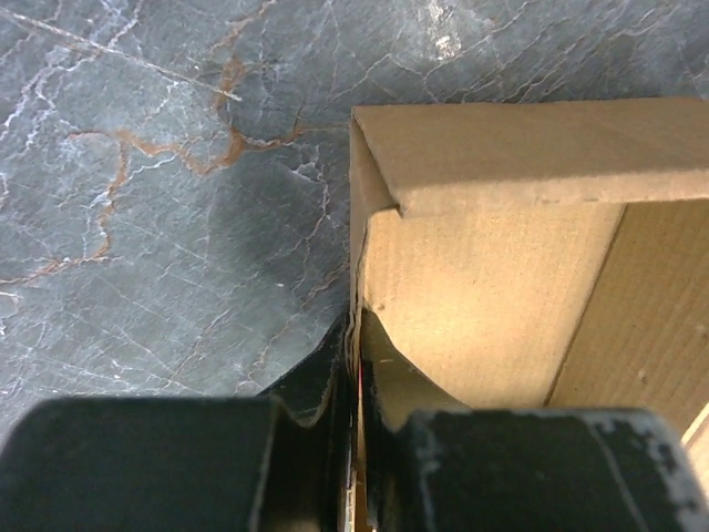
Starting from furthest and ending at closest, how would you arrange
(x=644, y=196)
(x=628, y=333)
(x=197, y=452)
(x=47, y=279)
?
(x=628, y=333)
(x=47, y=279)
(x=644, y=196)
(x=197, y=452)

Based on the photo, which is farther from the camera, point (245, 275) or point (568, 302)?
point (568, 302)

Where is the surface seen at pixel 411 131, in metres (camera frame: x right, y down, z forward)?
(0.011, -0.030, 0.094)

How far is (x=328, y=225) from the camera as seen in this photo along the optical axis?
0.421ft

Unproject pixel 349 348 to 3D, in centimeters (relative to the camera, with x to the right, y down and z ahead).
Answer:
(-0.3, 2.0, 10.9)

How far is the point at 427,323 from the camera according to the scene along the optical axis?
15.8 centimetres

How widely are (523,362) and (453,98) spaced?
0.377 ft

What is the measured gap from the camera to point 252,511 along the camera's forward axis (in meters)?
0.029

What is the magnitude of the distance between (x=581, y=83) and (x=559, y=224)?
0.046 m

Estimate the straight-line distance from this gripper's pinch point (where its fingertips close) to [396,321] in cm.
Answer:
1.6

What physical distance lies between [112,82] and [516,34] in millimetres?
96

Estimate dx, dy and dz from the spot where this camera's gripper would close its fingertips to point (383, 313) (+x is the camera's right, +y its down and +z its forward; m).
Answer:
(0.010, -0.003, 0.003)

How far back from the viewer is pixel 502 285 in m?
0.155

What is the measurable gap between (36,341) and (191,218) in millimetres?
69

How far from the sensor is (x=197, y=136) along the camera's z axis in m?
0.108

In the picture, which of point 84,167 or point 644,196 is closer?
point 644,196

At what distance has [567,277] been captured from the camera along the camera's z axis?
15.7 centimetres

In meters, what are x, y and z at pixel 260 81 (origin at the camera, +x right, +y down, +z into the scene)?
(-0.024, -0.044, 0.103)

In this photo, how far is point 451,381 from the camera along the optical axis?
0.585 ft

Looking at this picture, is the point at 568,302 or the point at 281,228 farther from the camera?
the point at 568,302

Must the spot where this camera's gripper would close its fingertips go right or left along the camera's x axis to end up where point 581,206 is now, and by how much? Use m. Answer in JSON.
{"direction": "right", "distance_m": 0.074}

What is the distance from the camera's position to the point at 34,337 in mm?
136

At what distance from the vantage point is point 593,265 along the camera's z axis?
15.4cm

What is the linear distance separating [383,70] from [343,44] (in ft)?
0.037

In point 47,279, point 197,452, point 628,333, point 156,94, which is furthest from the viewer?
point 628,333

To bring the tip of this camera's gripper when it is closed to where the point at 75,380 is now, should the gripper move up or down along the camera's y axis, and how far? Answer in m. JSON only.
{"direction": "down", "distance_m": 0.020}

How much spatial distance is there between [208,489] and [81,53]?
0.338ft
